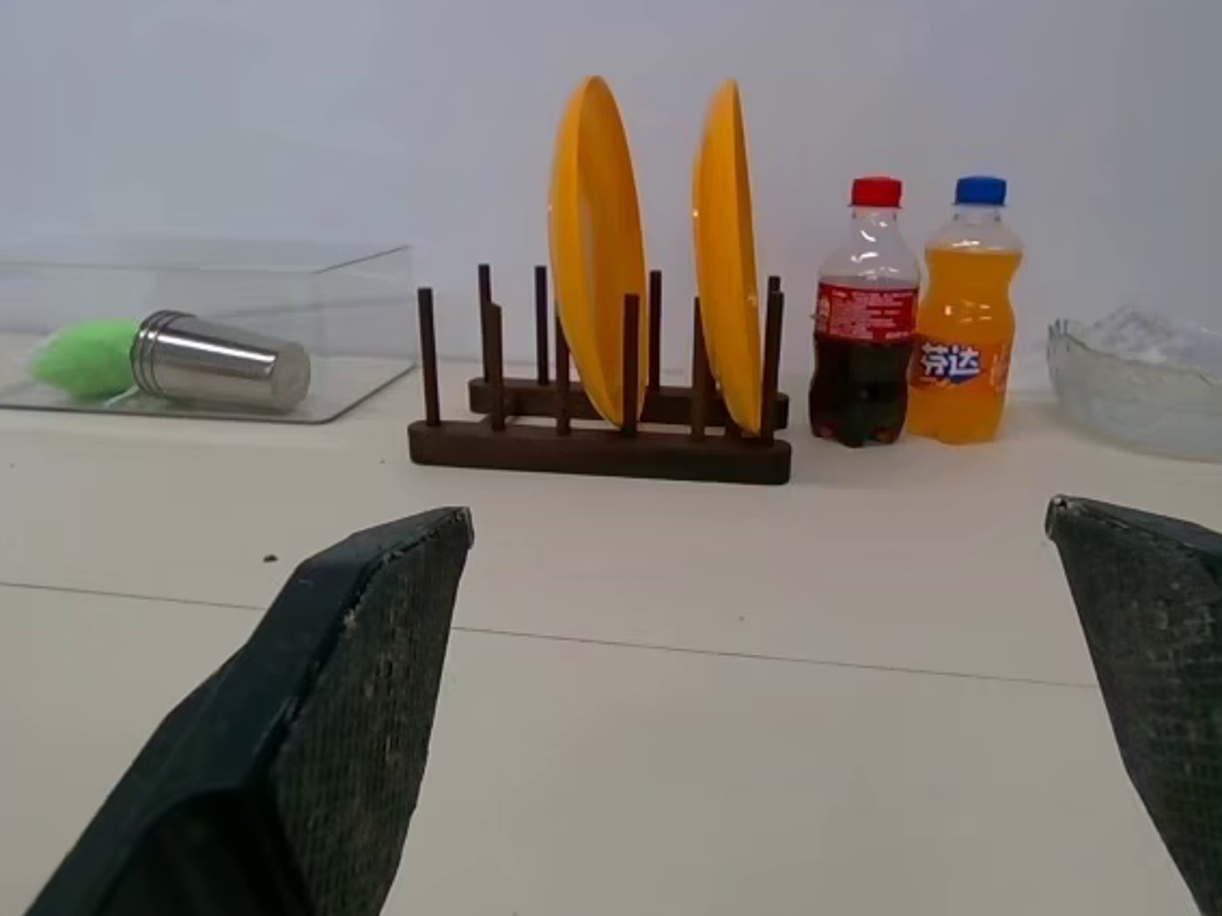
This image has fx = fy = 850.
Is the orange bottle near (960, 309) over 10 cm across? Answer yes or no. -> no
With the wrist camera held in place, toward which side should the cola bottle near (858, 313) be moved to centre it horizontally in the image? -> left
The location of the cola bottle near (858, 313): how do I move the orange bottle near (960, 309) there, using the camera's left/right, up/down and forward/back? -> left: 6.2 cm / down: 0.5 cm / back: 1.3 cm
